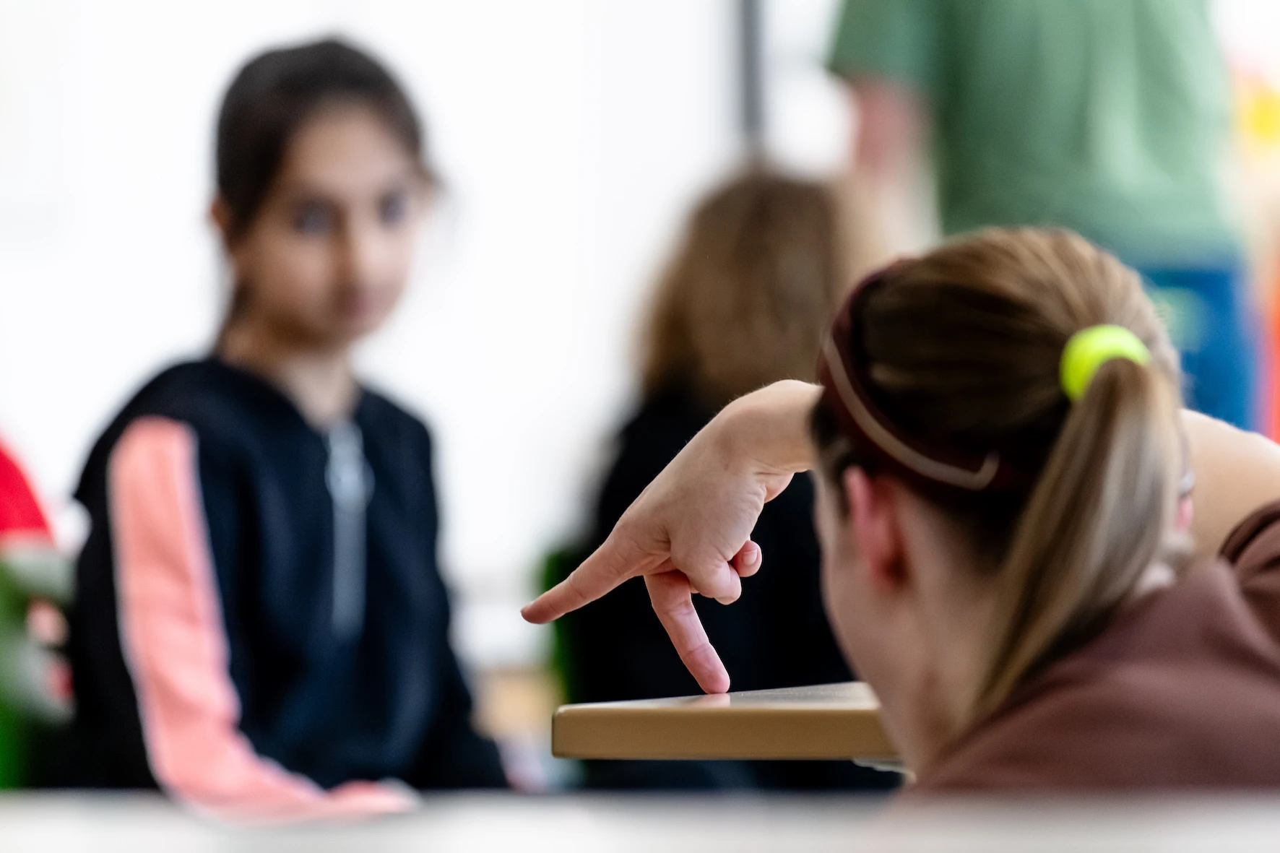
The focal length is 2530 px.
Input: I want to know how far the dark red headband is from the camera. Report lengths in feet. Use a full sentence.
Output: The dark red headband appears at a camera distance of 4.6 ft.
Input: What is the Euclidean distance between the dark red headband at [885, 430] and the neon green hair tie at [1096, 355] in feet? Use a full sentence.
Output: In the real scene, the dark red headband at [885, 430] and the neon green hair tie at [1096, 355] are separated by 0.4 ft, point to point.
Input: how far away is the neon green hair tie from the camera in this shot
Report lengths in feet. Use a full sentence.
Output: The depth of the neon green hair tie is 4.4 ft.
